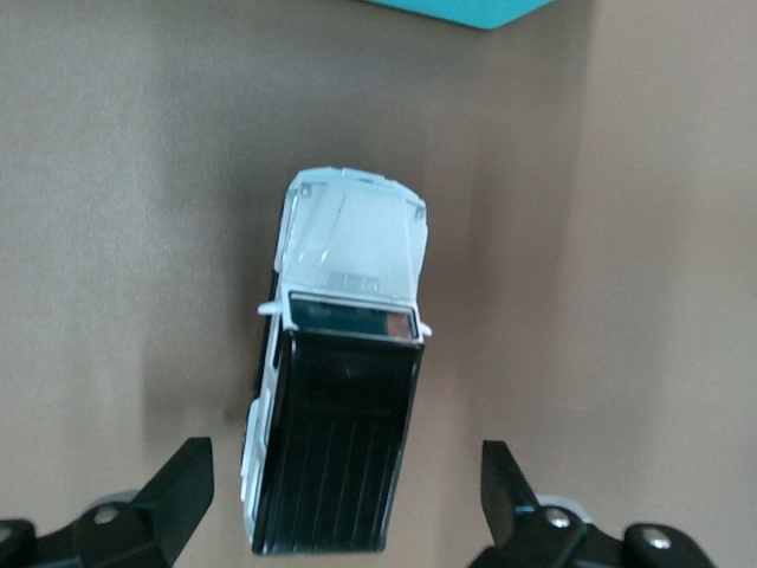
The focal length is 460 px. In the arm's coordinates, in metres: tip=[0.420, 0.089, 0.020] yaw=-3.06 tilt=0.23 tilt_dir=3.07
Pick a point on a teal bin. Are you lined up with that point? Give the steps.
Teal bin: at (474, 18)
Spot straight below the gripper: (351, 452)
Error right in the image ≈ 0.054 m
Error up in the image ≈ 0.155 m
Image right, in the arm's axes = (cos(yaw), sin(yaw)) = (cos(-3.06), sin(-3.06)) = (-0.997, -0.082)
Image up, in the arm's axes = (-sin(yaw), cos(yaw)) = (0.082, -0.997)
Move = error right × image right + error up × image up = 0.054 × (-0.997, -0.082) + 0.155 × (0.082, -0.997) = (-0.041, -0.159) m
New position = tip + move = (0.420, 0.089) + (-0.041, -0.159) = (0.379, -0.070) m
Length of the move = √((-0.041)² + (-0.159)²) = 0.164 m
Lined up (within 0.02 m)? 0.164 ≥ 0.02, so no
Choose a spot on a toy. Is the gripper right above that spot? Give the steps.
Toy: at (345, 330)
Spot straight below the gripper: (351, 452)
Error right in the image ≈ -0.003 m
Error up in the image ≈ 0.050 m
Image right, in the arm's axes = (cos(yaw), sin(yaw)) = (cos(-3.06), sin(-3.06)) = (-0.997, -0.082)
Image up, in the arm's axes = (-sin(yaw), cos(yaw)) = (0.082, -0.997)
Move = error right × image right + error up × image up = -0.003 × (-0.997, -0.082) + 0.050 × (0.082, -0.997) = (0.007, -0.050) m
New position = tip + move = (0.420, 0.089) + (0.007, -0.050) = (0.427, 0.039) m
Length of the move = √(0.007² + (-0.050)²) = 0.050 m
Lined up (within 0.02 m)? 0.050 ≥ 0.02, so no
